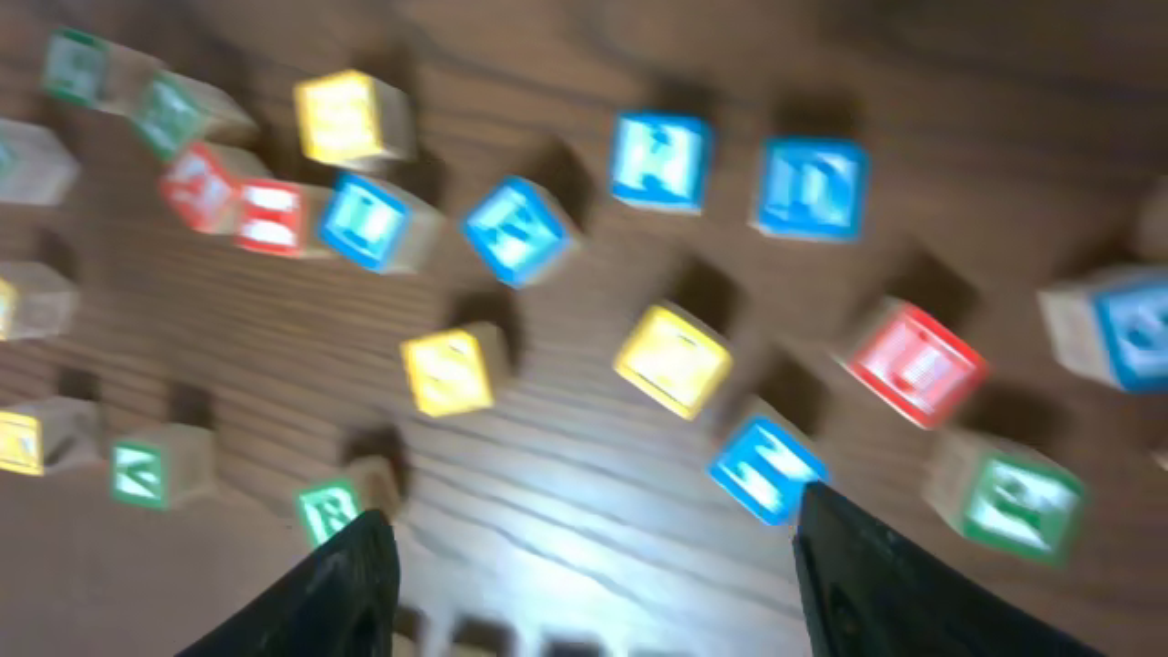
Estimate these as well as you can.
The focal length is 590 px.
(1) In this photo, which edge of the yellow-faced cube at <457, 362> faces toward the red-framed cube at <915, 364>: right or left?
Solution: right
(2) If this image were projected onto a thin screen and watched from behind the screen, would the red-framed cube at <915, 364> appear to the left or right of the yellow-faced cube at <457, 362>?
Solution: left
